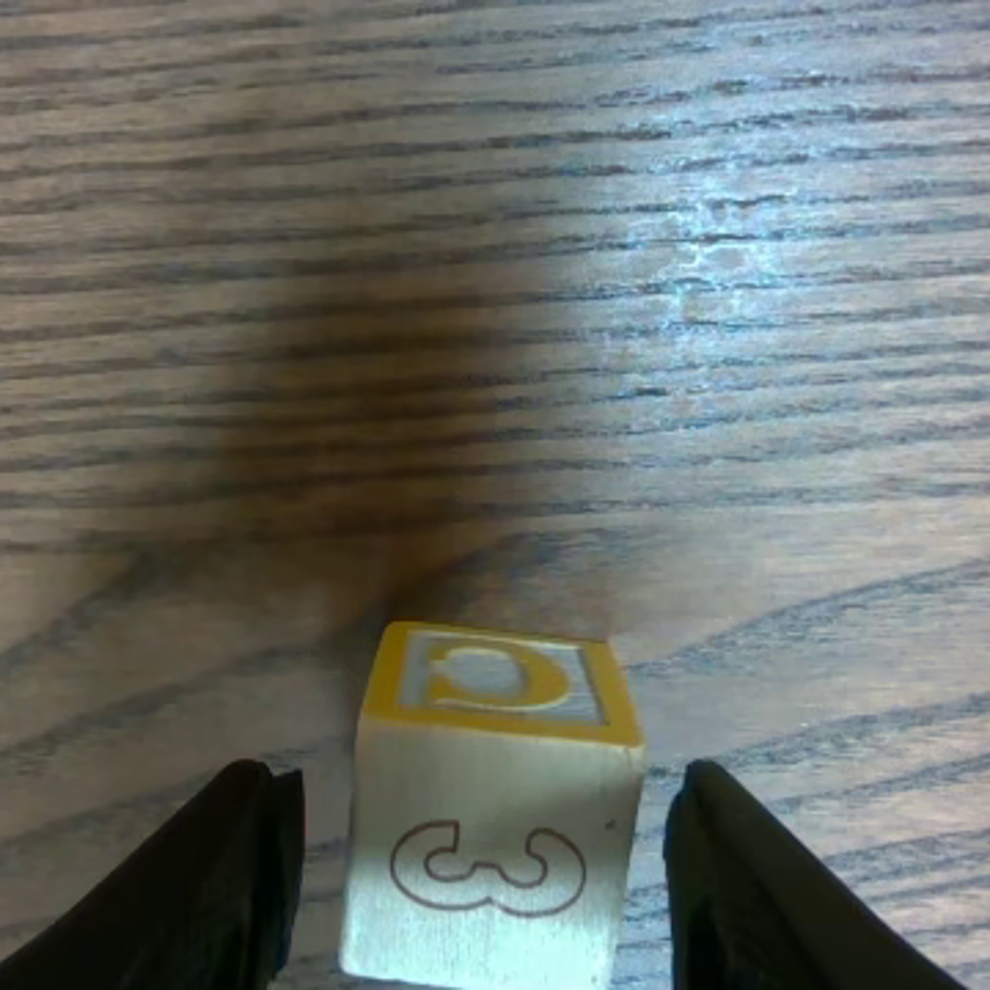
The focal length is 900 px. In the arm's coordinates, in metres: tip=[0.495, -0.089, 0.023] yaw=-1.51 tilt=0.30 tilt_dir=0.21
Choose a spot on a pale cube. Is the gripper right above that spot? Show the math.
Pale cube: at (496, 697)
Where the gripper would land: (446, 812)
Gap right in the image: about 0.005 m
Gap up in the image: about 0.012 m
Image right, in the arm's axes = (cos(yaw), sin(yaw)) = (cos(-1.51), sin(-1.51)) = (0.061, -0.998)
Image up, in the arm's axes = (-sin(yaw), cos(yaw)) = (0.998, 0.061)
Move = gap right * image right + gap up * image up = 0.005 * (0.061, -0.998) + 0.012 * (0.998, 0.061) = (0.012, -0.004) m
Goal = tip + move = (0.495, -0.089) + (0.012, -0.004) = (0.507, -0.093) m
Distance to move = sqrt(0.012^2 + (-0.004)^2) = 0.013 m
Lined up (within 0.02 m)? 0.013 < 0.02, so yes
